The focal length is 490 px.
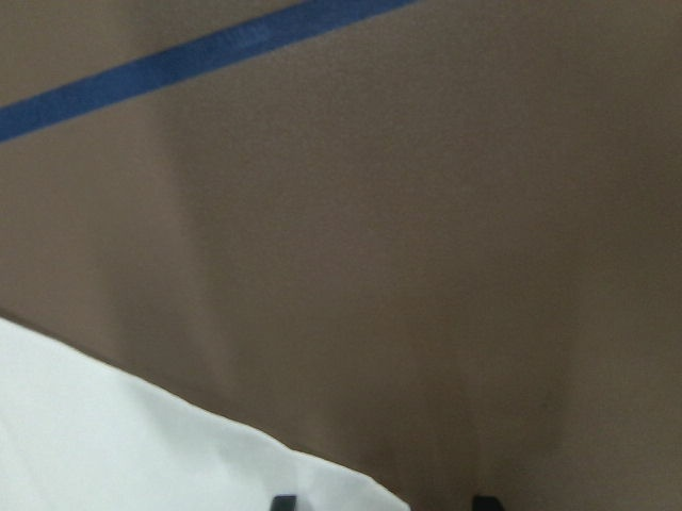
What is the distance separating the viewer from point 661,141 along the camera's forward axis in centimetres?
13.8

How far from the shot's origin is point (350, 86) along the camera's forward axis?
143 millimetres

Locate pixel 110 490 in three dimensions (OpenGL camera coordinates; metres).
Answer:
(-0.078, -0.079, -0.164)

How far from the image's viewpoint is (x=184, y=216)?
153mm

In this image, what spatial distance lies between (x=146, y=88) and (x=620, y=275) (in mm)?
151

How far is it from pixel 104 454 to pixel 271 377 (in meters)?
0.063

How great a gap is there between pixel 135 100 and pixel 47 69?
3.0 centimetres

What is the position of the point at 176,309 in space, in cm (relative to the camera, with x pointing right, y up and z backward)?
(-5.3, -1.8, -15.7)

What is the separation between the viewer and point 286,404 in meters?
0.157

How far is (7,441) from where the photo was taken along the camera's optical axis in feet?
0.544

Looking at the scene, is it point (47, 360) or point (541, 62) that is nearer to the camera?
point (541, 62)

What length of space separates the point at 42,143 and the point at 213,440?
0.357 ft

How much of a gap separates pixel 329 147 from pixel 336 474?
0.102m

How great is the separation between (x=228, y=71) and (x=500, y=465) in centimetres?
14.6

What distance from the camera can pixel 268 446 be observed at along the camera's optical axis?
0.158m

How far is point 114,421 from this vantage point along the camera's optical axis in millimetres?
162

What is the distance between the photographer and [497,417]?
0.151m

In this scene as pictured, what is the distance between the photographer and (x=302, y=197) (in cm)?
14.9

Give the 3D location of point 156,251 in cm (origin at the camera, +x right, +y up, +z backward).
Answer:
(-5.9, 0.1, -15.5)

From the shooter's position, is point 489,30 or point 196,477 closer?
point 489,30

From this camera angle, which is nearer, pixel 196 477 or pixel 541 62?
pixel 541 62
